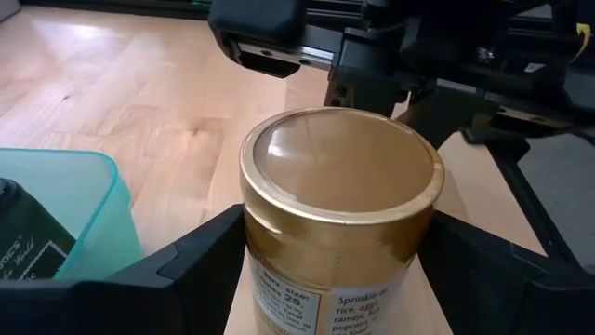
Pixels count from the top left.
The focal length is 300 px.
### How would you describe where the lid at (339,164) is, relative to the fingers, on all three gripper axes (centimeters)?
0.1 centimetres to the right, 2.8 centimetres up, 1.6 centimetres back

